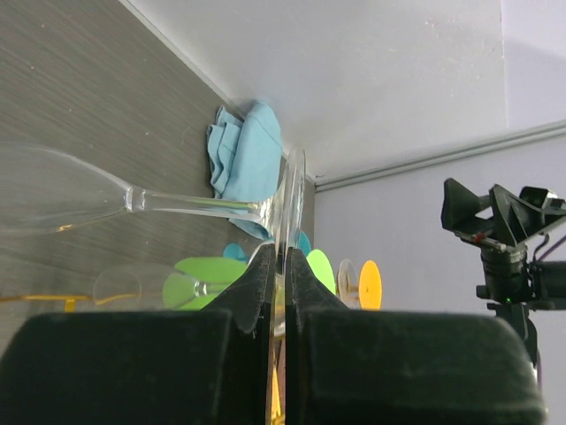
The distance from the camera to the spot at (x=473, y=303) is 85.7cm.
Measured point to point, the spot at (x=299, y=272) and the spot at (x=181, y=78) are 71.0cm apart.
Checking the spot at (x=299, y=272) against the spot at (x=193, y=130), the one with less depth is the spot at (x=299, y=272).
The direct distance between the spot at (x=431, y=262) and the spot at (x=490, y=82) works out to 46.8cm.
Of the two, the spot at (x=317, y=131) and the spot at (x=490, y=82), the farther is the spot at (x=317, y=131).
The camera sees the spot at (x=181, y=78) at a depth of 71.6cm.
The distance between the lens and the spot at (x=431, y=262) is 94.7cm.
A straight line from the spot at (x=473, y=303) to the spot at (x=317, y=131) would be 60.7cm long.
